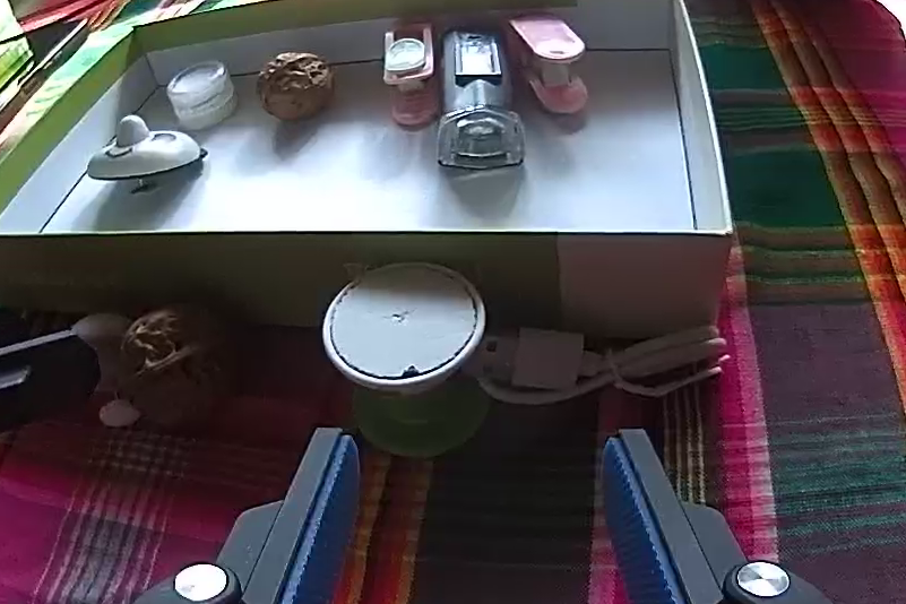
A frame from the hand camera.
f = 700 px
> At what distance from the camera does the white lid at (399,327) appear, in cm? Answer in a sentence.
The z-distance from the camera to the white lid at (399,327) is 14.1 centimetres.
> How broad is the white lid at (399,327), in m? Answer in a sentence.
The white lid at (399,327) measures 0.034 metres across.
